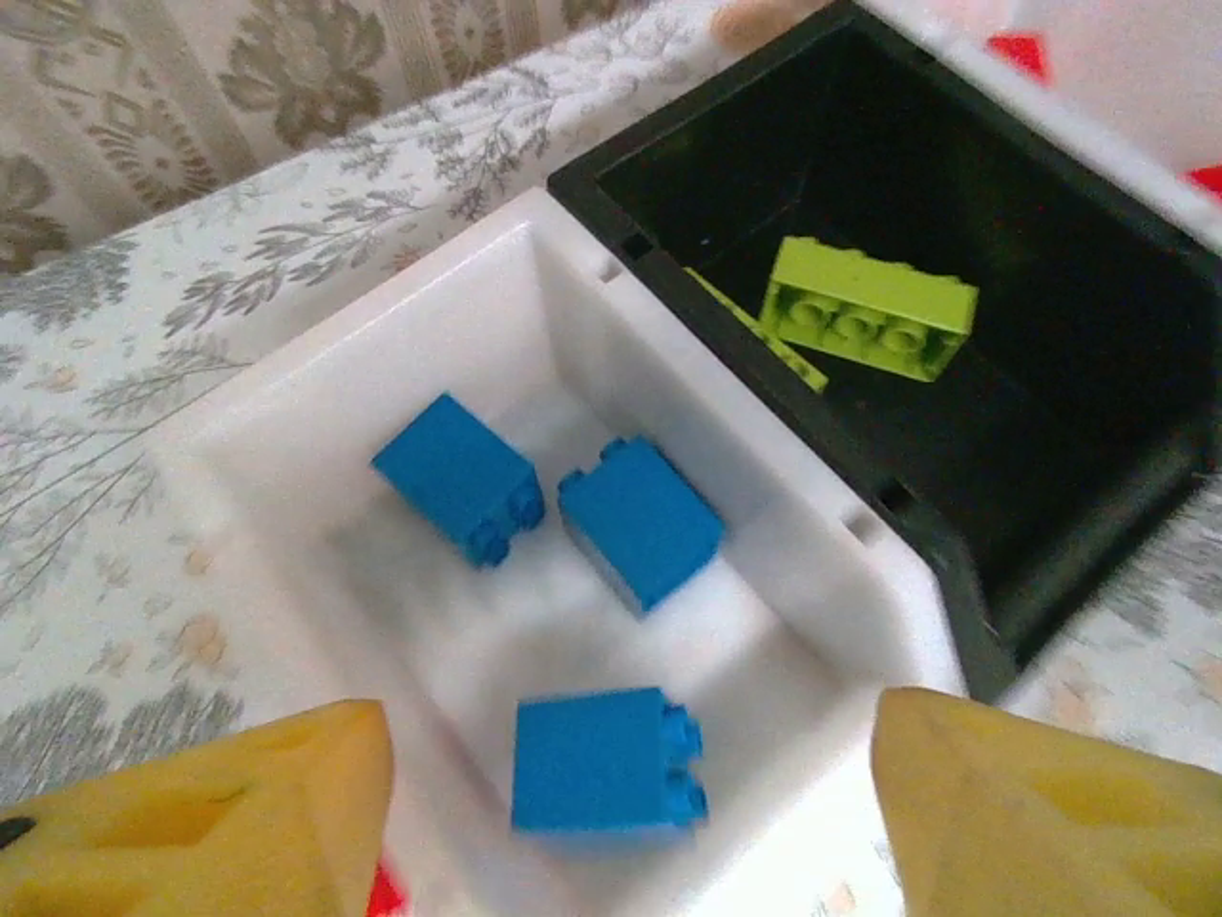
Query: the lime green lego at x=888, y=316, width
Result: ~3.5 centimeters
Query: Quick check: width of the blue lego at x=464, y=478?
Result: ~3.1 centimeters
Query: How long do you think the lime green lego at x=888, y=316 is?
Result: ~6.4 centimeters
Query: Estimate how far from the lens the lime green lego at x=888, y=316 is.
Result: ~24.6 centimeters
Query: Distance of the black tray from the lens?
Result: ~24.8 centimeters
